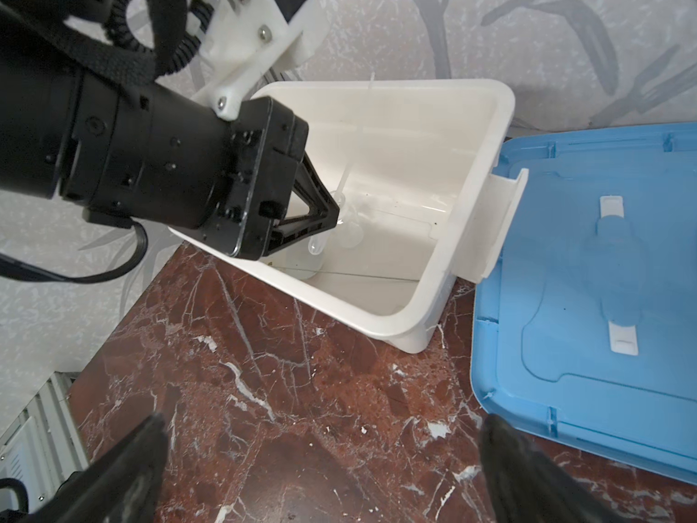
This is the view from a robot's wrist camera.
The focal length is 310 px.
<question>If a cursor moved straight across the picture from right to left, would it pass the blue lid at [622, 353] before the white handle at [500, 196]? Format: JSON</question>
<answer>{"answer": "yes"}</answer>
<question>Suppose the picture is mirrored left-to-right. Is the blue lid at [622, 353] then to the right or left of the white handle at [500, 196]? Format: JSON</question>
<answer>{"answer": "left"}</answer>
